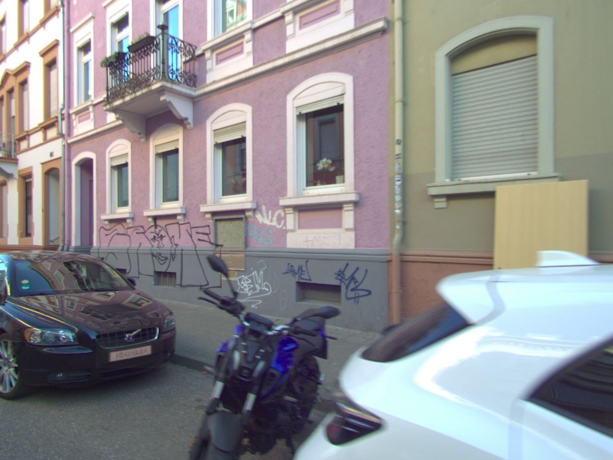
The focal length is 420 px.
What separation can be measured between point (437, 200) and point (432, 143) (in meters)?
0.73

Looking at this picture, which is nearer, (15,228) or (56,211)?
(56,211)

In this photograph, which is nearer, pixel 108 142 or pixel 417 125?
pixel 417 125

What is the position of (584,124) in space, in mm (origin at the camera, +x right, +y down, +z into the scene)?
(2914, -1084, 4705)

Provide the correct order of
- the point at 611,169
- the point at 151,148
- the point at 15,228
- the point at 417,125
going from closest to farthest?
the point at 611,169, the point at 417,125, the point at 151,148, the point at 15,228

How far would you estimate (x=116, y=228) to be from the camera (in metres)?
10.5

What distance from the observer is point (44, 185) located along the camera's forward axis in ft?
44.4

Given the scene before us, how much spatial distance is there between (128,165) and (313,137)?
245 inches

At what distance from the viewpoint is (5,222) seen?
16534mm

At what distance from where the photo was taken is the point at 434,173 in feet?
18.5

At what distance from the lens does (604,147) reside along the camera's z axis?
4621mm

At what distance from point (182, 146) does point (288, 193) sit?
3173 millimetres

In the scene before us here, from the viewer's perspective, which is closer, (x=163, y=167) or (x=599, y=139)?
(x=599, y=139)

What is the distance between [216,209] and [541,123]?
17.7ft

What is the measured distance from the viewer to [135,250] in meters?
9.87

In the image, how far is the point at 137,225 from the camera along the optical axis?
390 inches

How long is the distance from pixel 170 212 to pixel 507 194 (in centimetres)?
654

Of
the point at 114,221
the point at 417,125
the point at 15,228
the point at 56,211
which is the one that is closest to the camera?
the point at 417,125

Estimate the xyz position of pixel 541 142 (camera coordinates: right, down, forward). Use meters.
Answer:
(2.67, -0.97, 5.07)

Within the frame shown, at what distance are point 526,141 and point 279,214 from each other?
3.73 meters

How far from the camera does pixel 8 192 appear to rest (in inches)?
619

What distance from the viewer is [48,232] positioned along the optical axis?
13602 mm

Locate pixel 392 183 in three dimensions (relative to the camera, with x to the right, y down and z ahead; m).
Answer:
(1.19, -0.63, 6.01)
